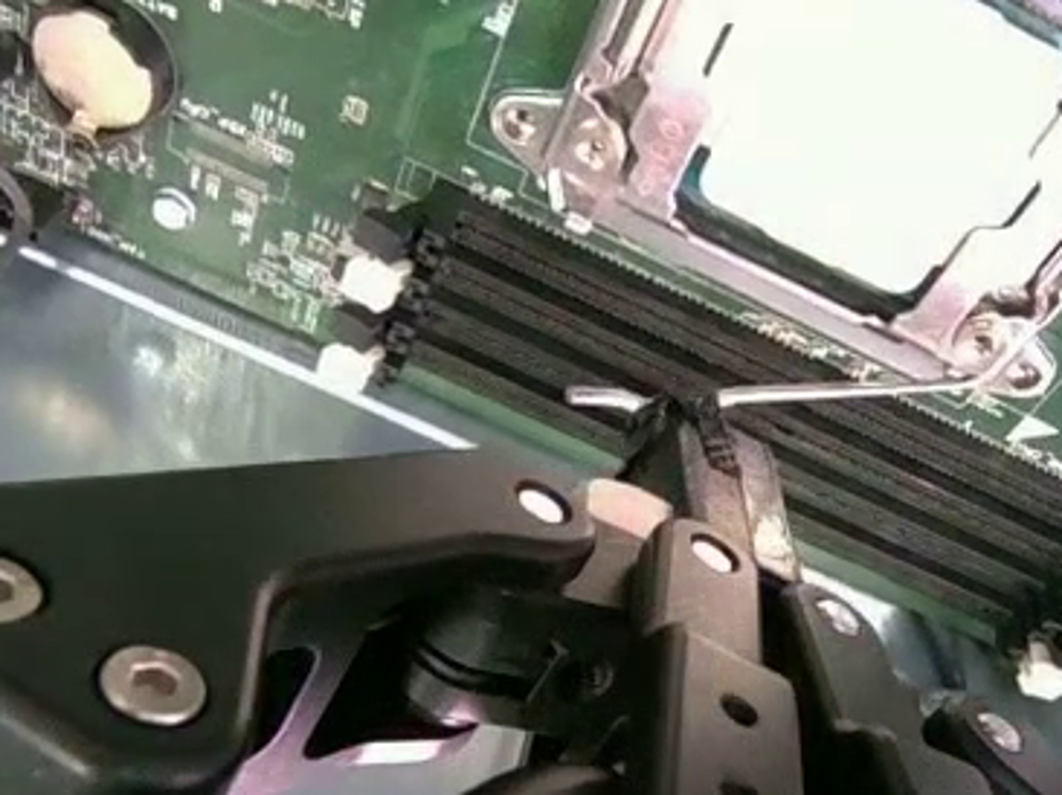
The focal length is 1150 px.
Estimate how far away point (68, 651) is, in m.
0.073
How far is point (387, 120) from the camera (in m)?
0.188
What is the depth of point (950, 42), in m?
0.154
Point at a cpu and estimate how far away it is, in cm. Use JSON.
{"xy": [880, 94], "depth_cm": 16.1}
